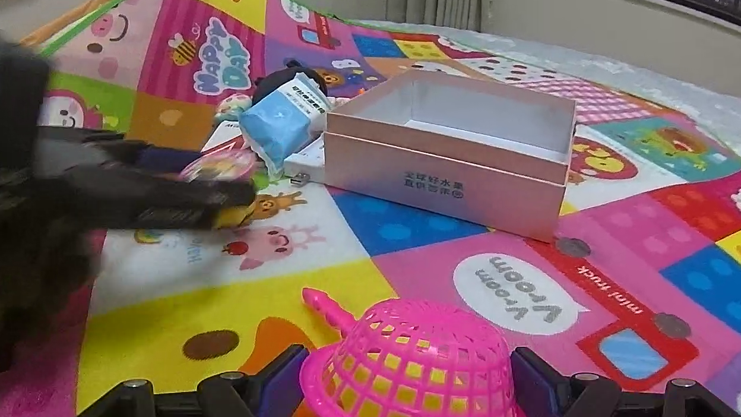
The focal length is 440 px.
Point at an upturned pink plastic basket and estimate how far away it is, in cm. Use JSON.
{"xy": [411, 382], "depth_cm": 11.8}
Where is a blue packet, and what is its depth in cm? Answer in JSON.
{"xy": [277, 126], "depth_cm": 39.6}
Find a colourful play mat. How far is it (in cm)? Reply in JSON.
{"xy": [698, 264], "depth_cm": 30.9}
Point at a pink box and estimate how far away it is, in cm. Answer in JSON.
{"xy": [449, 144], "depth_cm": 31.3}
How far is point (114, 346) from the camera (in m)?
0.213
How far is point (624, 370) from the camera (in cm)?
22.0
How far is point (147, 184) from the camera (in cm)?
18.4
